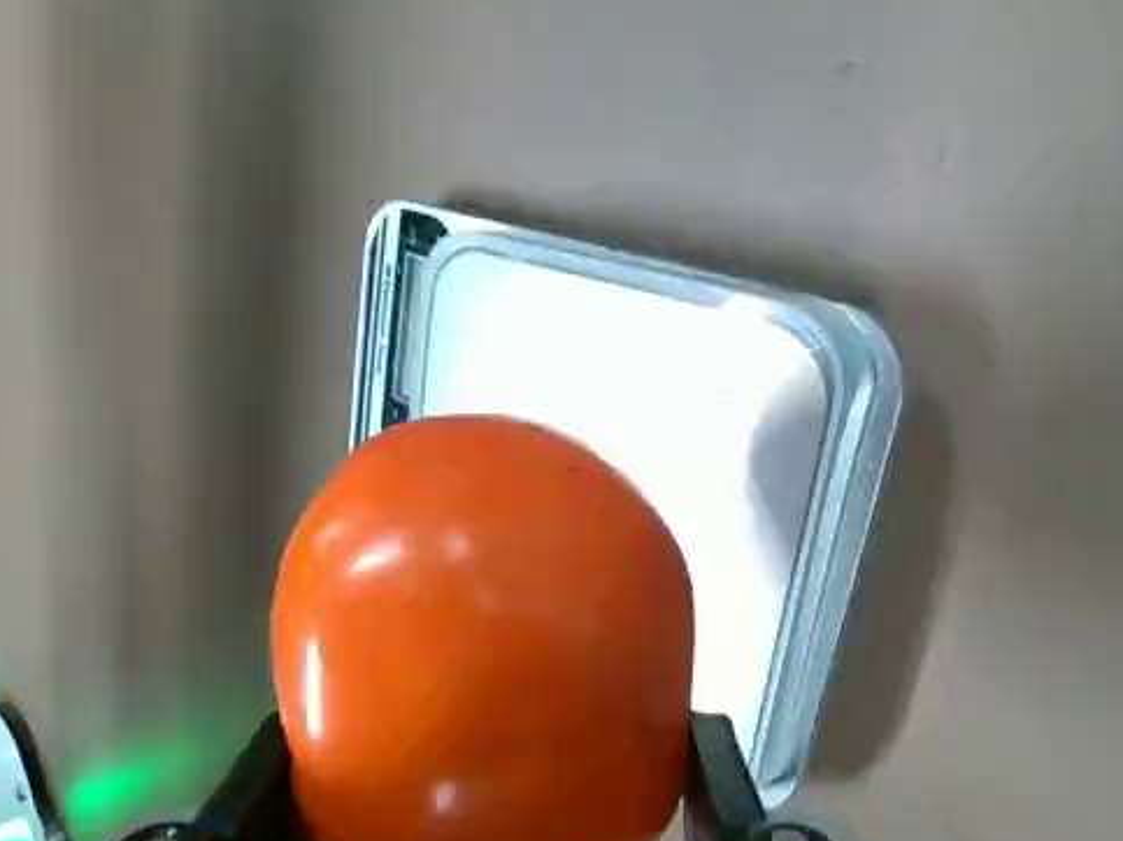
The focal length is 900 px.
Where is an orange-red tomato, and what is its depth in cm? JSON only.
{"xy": [484, 614], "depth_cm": 12.9}
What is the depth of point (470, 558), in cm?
13.1
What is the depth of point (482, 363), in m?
0.28
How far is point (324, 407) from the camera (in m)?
0.40
